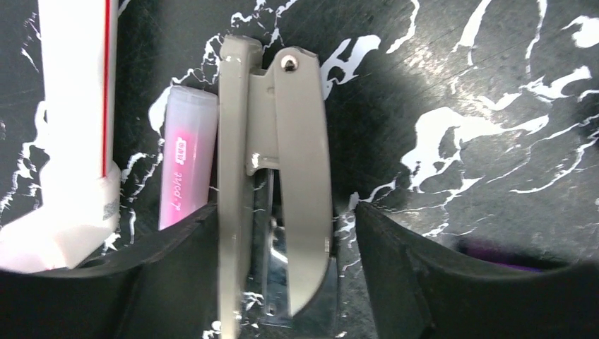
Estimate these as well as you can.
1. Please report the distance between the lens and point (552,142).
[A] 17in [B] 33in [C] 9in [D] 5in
[D] 5in
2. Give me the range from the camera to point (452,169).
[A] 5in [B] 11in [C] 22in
[A] 5in
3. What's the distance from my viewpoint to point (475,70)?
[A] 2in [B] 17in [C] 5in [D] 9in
[C] 5in
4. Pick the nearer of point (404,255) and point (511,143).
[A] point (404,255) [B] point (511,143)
[A] point (404,255)
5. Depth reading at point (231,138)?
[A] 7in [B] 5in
[B] 5in
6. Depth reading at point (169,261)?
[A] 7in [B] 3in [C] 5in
[B] 3in
